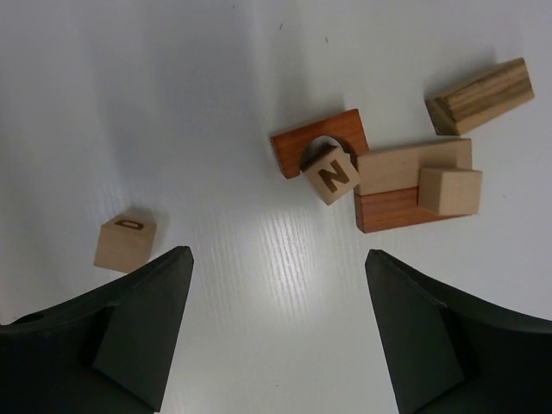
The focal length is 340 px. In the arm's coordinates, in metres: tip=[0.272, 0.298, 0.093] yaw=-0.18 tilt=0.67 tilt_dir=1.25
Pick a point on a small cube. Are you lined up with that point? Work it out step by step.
Small cube: at (448, 191)
Spot straight below the gripper: (260, 211)
Gap right in the image ≈ 0.123 m
Gap up in the image ≈ 0.019 m
Image right, in the arm's axes = (cos(yaw), sin(yaw)) = (cos(-0.18), sin(-0.18)) = (0.984, -0.179)
Image up, in the arm's axes = (-sin(yaw), cos(yaw)) = (0.179, 0.984)
Move = gap right × image right + gap up × image up = 0.123 × (0.984, -0.179) + 0.019 × (0.179, 0.984) = (0.124, -0.003) m
New position = tip + move = (0.272, 0.298) + (0.124, -0.003) = (0.396, 0.295) m
Length of the move = √(0.124² + (-0.003)²) = 0.124 m
Lined up (within 0.02 m)? 0.124 ≥ 0.02, so no
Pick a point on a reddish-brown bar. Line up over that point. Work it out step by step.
Reddish-brown bar: at (388, 213)
Spot straight below the gripper: (260, 211)
Gap right in the image ≈ 0.096 m
Gap up in the image ≈ -0.001 m
Image right, in the arm's axes = (cos(yaw), sin(yaw)) = (cos(-0.18), sin(-0.18)) = (0.984, -0.179)
Image up, in the arm's axes = (-sin(yaw), cos(yaw)) = (0.179, 0.984)
Move = gap right × image right + gap up × image up = 0.096 × (0.984, -0.179) + (-0.001) × (0.179, 0.984) = (0.094, -0.018) m
New position = tip + move = (0.272, 0.298) + (0.094, -0.018) = (0.366, 0.280) m
Length of the move = √(0.094² + (-0.018)²) = 0.096 m
Lined up already (within 0.02 m)? 0.096 ≥ 0.02, so no
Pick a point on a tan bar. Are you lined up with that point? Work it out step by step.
Tan bar: at (401, 166)
Spot straight below the gripper: (260, 211)
Gap right in the image ≈ 0.103 m
Gap up in the image ≈ 0.034 m
Image right, in the arm's axes = (cos(yaw), sin(yaw)) = (cos(-0.18), sin(-0.18)) = (0.984, -0.179)
Image up, in the arm's axes = (-sin(yaw), cos(yaw)) = (0.179, 0.984)
Move = gap right × image right + gap up × image up = 0.103 × (0.984, -0.179) + 0.034 × (0.179, 0.984) = (0.107, 0.015) m
New position = tip + move = (0.272, 0.298) + (0.107, 0.015) = (0.379, 0.313) m
Length of the move = √(0.107² + 0.015²) = 0.108 m
Lined up (within 0.02 m)? 0.108 ≥ 0.02, so no
